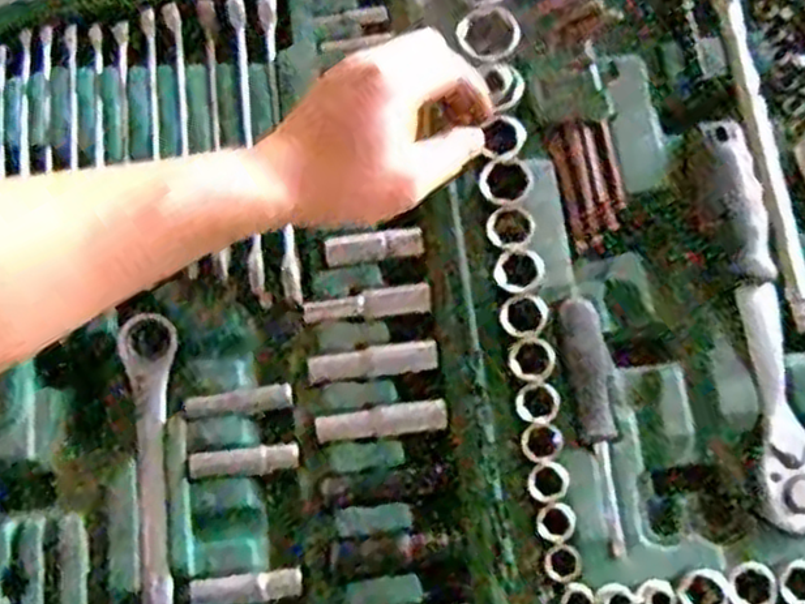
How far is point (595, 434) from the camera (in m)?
0.533
